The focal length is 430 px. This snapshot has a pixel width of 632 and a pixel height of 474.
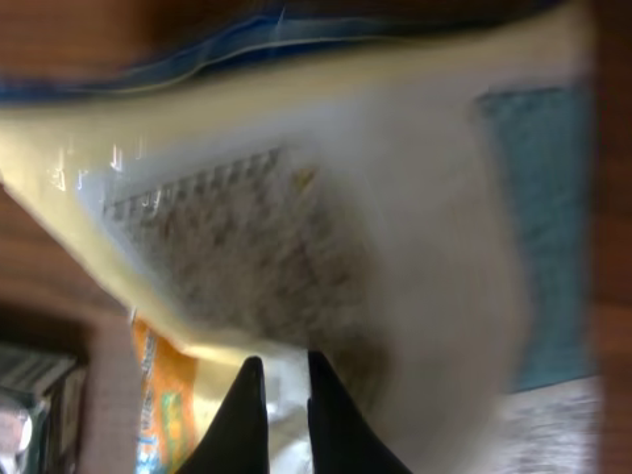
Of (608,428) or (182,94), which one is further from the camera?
(608,428)

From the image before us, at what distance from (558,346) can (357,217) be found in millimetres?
70

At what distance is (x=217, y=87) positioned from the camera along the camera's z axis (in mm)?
114

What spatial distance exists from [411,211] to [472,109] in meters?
0.031

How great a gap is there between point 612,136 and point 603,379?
0.071 m

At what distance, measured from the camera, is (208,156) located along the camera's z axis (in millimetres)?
117

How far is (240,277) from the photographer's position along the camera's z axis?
0.402 feet

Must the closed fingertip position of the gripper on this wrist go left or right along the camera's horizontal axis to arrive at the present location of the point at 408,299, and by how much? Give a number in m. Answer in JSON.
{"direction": "right", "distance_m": 0.036}

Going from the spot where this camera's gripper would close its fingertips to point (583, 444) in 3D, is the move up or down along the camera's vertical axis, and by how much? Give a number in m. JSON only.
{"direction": "down", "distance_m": 0.029}

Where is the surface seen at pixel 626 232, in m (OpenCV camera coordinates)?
(0.086, -0.001, 0.127)

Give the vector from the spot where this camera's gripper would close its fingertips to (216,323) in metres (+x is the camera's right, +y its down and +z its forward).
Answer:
(-0.020, -0.009, 0.029)

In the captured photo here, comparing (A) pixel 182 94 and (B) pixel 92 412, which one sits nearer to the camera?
(A) pixel 182 94

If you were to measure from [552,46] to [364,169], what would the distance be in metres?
0.057

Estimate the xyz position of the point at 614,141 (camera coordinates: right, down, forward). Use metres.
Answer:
(0.080, -0.026, 0.123)

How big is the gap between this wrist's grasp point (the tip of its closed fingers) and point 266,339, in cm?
3.1

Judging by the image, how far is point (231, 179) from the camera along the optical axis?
0.118m

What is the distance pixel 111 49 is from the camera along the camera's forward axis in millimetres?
115

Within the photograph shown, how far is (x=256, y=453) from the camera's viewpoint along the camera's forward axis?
0.061m

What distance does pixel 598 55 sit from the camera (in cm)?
11.9

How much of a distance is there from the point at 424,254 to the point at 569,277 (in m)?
0.042

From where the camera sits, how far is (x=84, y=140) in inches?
4.48

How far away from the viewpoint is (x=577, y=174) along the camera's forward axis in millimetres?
123

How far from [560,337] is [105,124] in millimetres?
144

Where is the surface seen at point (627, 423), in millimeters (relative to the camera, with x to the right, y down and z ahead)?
(93, 56, 137)
